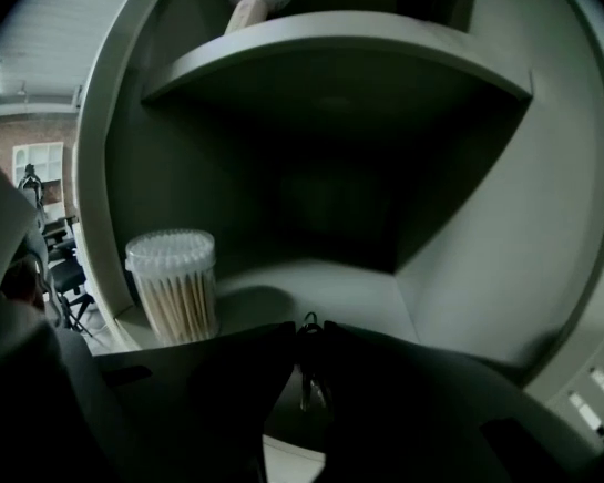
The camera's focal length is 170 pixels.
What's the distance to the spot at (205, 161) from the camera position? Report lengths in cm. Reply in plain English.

The camera sees the spot at (205, 161) at a depth of 20.3 cm.

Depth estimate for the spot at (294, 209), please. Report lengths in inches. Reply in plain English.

The depth of the spot at (294, 209) is 17.5 in.

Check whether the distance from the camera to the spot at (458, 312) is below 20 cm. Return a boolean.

true

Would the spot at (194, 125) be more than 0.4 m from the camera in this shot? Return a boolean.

false

